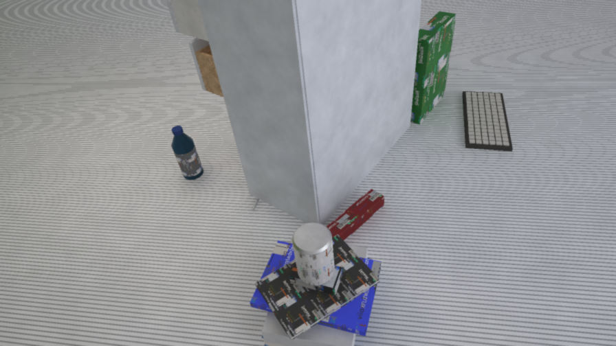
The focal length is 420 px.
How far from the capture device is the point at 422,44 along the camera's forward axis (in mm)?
1192

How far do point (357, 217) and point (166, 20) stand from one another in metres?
1.74

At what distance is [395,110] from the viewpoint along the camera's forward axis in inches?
48.11

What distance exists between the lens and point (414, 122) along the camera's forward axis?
4.519 feet

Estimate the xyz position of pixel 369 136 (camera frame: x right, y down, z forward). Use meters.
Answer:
(0.167, -0.098, 1.136)

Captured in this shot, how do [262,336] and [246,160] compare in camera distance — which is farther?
[246,160]

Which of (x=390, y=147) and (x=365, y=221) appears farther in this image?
(x=390, y=147)

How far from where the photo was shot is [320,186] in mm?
1001

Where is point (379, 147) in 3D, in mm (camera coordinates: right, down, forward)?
(210, -73, 1225)

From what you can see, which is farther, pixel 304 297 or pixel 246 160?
pixel 246 160

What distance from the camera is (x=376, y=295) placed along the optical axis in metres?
0.94

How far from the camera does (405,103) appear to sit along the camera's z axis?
126.8 cm

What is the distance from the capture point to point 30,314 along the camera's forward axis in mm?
982

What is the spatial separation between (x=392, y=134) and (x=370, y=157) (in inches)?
4.99

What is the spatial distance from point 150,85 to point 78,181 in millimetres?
570

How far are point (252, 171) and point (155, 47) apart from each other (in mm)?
1215

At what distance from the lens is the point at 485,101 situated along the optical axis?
4.613 feet
